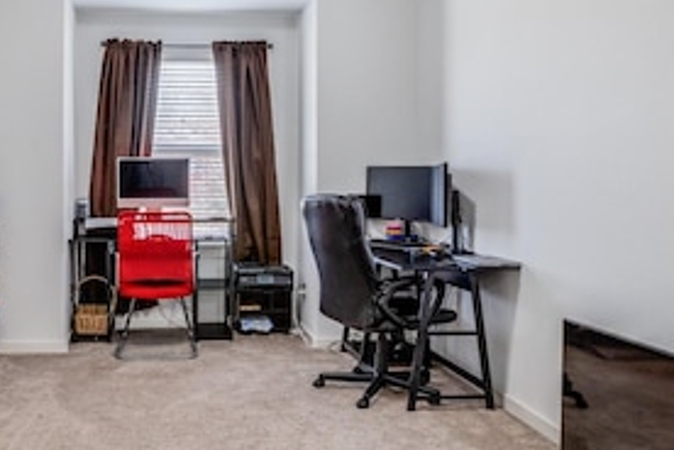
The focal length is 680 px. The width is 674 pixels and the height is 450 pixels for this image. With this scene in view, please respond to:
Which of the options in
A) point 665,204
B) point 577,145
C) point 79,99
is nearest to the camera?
point 665,204

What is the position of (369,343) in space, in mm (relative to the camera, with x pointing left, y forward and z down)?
(-165, 4532, 733)

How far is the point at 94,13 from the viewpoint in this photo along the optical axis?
486 centimetres

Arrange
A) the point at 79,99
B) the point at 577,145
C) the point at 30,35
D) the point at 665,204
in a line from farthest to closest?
the point at 79,99 → the point at 30,35 → the point at 577,145 → the point at 665,204

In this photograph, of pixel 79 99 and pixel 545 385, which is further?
pixel 79 99

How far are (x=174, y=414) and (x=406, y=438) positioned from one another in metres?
1.10

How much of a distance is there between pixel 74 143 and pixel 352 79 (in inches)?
83.8

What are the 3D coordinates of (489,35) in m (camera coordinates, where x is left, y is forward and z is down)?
(-0.80, 3.90, -1.05)

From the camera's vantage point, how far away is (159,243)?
4359 millimetres

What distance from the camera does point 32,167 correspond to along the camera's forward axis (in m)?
4.24

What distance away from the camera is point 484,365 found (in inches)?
149

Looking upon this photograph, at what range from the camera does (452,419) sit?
3579 millimetres

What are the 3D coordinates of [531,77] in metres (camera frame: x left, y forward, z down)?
(-0.90, 3.49, -0.73)

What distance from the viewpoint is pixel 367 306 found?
371 centimetres

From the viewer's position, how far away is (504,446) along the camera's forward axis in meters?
3.26

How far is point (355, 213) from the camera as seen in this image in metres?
3.57

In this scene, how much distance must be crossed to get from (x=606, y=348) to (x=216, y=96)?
3475 millimetres

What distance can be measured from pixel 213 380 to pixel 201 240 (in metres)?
1.43

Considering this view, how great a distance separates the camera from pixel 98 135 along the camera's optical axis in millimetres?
4901

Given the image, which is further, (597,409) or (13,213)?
(13,213)

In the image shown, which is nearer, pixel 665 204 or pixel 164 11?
pixel 665 204

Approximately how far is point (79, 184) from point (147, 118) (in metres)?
0.74

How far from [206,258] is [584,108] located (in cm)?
305
